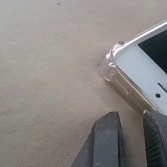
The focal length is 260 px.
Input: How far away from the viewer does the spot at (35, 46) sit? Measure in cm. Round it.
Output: I'd say 13 centimetres.
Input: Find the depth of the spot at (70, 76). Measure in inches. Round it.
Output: Around 5 inches.
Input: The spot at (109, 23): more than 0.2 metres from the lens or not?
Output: no
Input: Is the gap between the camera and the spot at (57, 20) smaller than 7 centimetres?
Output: no
